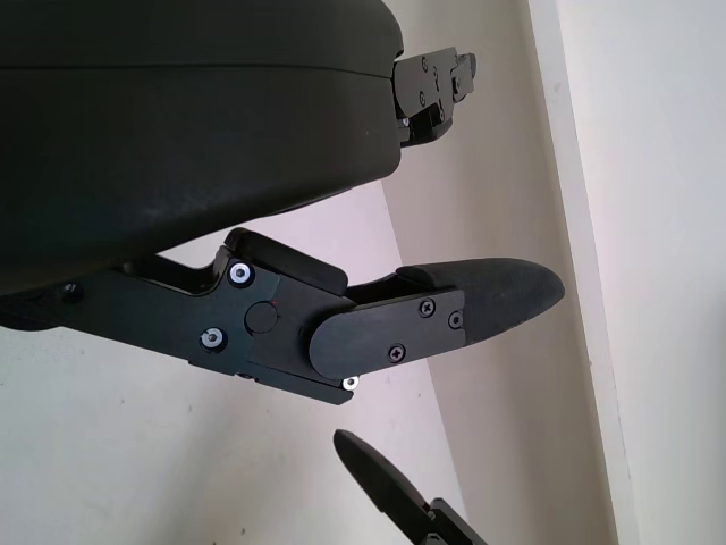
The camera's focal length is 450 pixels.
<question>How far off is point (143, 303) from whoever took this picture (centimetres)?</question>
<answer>7 centimetres</answer>
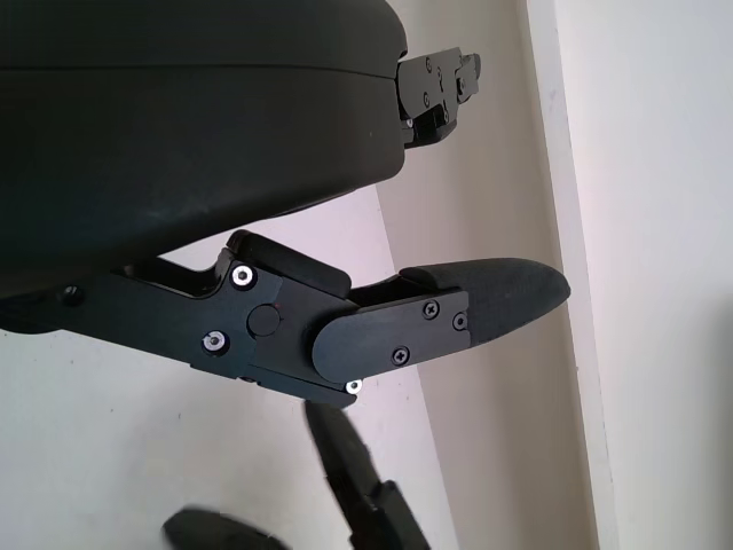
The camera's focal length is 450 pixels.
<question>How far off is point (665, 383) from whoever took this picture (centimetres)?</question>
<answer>54 centimetres</answer>
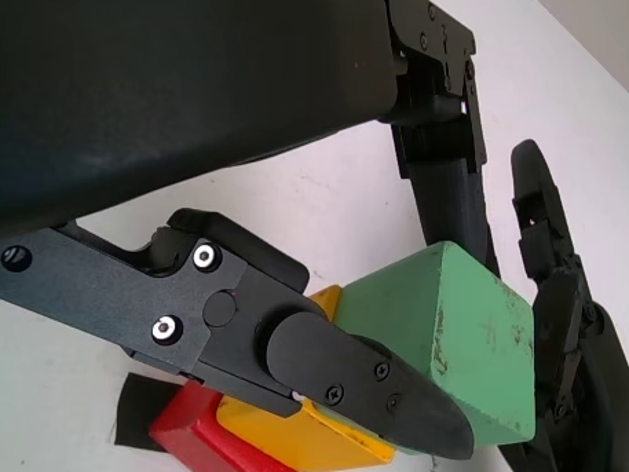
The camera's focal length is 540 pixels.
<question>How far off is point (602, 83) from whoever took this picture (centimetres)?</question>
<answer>62 centimetres</answer>
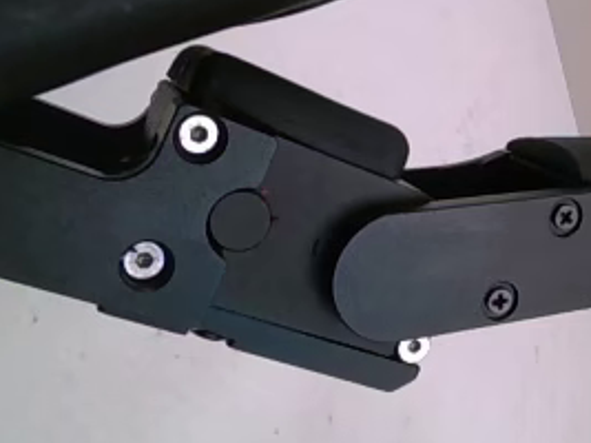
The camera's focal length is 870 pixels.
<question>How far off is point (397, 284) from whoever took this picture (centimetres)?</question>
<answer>8 centimetres</answer>
